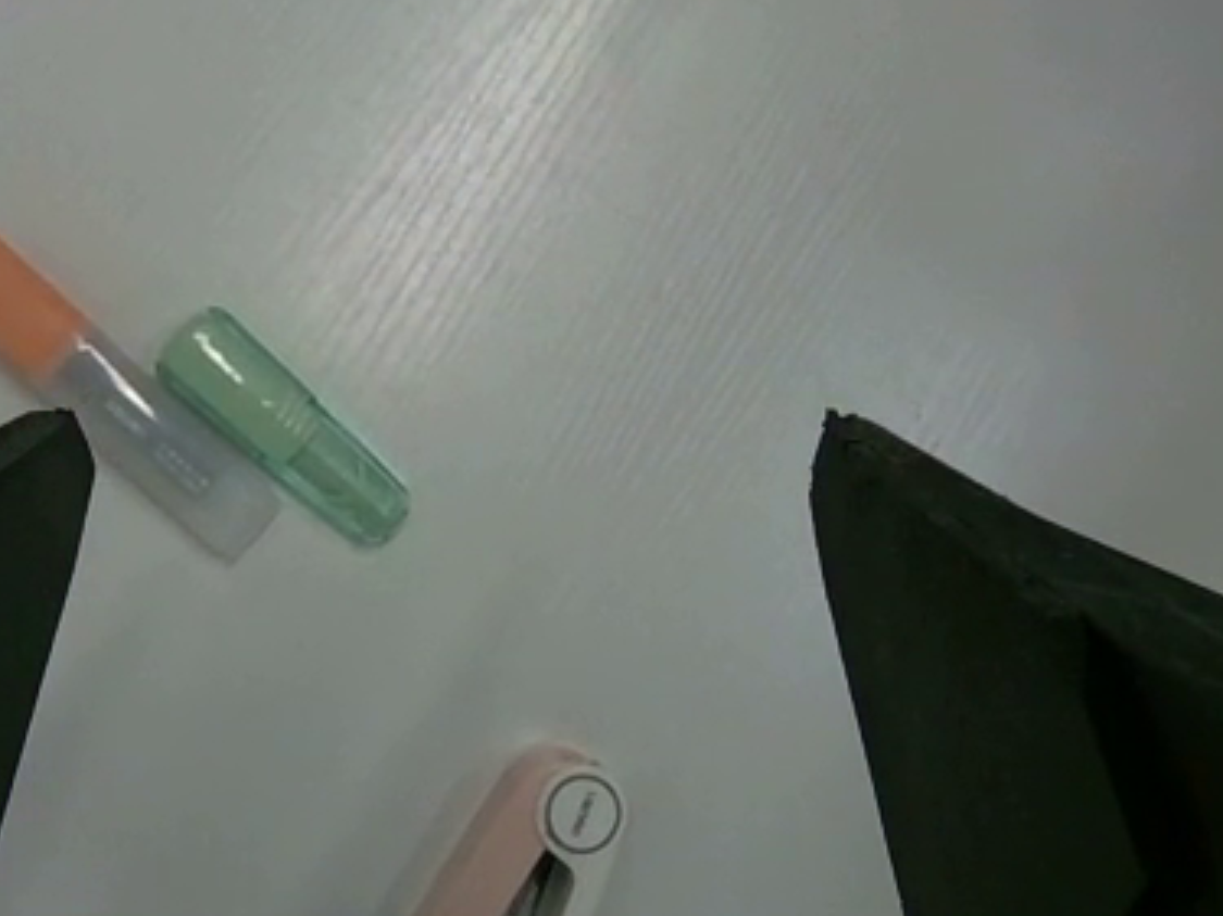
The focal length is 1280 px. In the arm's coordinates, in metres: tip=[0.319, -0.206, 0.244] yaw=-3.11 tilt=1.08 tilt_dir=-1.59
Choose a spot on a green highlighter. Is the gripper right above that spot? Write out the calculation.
Green highlighter: at (285, 428)
Where the gripper would land: (395, 515)
Offset right in the picture ≈ -0.031 m
Offset up in the picture ≈ 0.025 m
Picture right, in the arm's axes = (cos(yaw), sin(yaw)) = (cos(-3.11), sin(-3.11)) = (-1.000, -0.032)
Picture up, in the arm's axes = (-sin(yaw), cos(yaw)) = (0.032, -1.000)
Move = offset right * picture right + offset up * picture up = -0.031 * (-1.000, -0.032) + 0.025 * (0.032, -1.000) = (0.032, -0.024) m
Target = tip + move = (0.319, -0.206) + (0.032, -0.024) = (0.351, -0.230) m
Length of the move = sqrt(0.032^2 + (-0.024)^2) = 0.040 m
Lined up (within 0.02 m)? 0.040 >= 0.02, so no
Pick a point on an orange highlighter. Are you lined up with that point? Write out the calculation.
Orange highlighter: at (89, 379)
Where the gripper would land: (395, 515)
Offset right in the picture ≈ -0.087 m
Offset up in the picture ≈ 0.039 m
Picture right, in the arm's axes = (cos(yaw), sin(yaw)) = (cos(-3.11), sin(-3.11)) = (-1.000, -0.032)
Picture up, in the arm's axes = (-sin(yaw), cos(yaw)) = (0.032, -1.000)
Move = offset right * picture right + offset up * picture up = -0.087 * (-1.000, -0.032) + 0.039 * (0.032, -1.000) = (0.088, -0.036) m
Target = tip + move = (0.319, -0.206) + (0.088, -0.036) = (0.407, -0.242) m
Length of the move = sqrt(0.088^2 + (-0.036)^2) = 0.095 m
Lined up (within 0.02 m)? 0.095 >= 0.02, so no
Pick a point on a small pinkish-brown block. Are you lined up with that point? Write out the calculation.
Small pinkish-brown block: at (529, 862)
Where the gripper would land: (395, 515)
Offset right in the picture ≈ 0.036 m
Offset up in the picture ≈ -0.093 m
Picture right, in the arm's axes = (cos(yaw), sin(yaw)) = (cos(-3.11), sin(-3.11)) = (-1.000, -0.032)
Picture up, in the arm's axes = (-sin(yaw), cos(yaw)) = (0.032, -1.000)
Move = offset right * picture right + offset up * picture up = 0.036 * (-1.000, -0.032) + (-0.093) * (0.032, -1.000) = (-0.039, 0.092) m
Target = tip + move = (0.319, -0.206) + (-0.039, 0.092) = (0.280, -0.114) m
Length of the move = sqrt((-0.039)^2 + 0.092^2) = 0.100 m
Lined up (within 0.02 m)? 0.100 >= 0.02, so no
